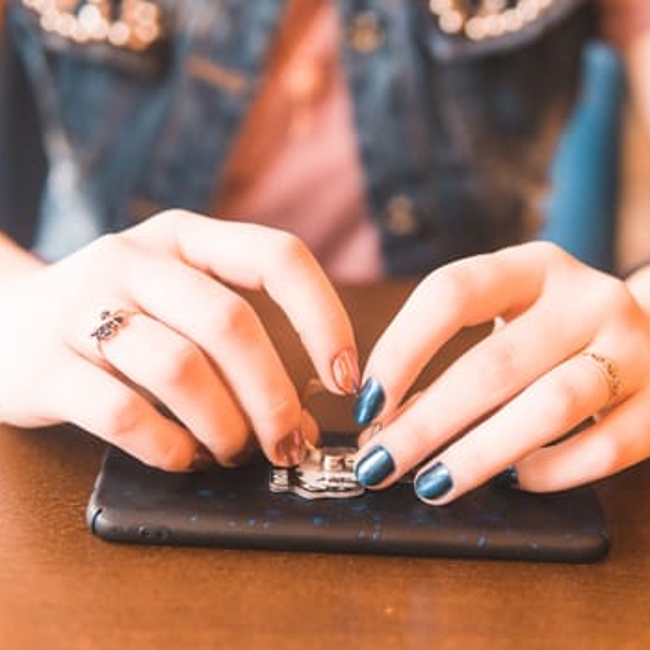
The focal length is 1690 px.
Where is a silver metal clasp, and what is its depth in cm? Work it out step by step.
Pixel: (320, 474)
Edge pixels: (270, 481), (351, 470)
Size in pixels = √((351 − 270)² + (481 − 470)²) = 82 px
Physical size ≈ 2.4 cm
Distance = focal length × physical size ÷ size in pixels = 1690 × 2.4 ÷ 82 = 49.5 cm
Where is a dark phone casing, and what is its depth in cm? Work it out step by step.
Pixel: (340, 522)
Edge pixels: (91, 500), (608, 537)
Size in pixels = √((608 − 91)² + (537 − 500)²) = 518 px
Physical size ≈ 14.7 cm
Distance = focal length × physical size ÷ size in pixels = 1690 × 14.7 ÷ 518 = 48.0 cm
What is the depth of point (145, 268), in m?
0.50
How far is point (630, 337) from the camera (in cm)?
52.0
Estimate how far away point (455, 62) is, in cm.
75.4
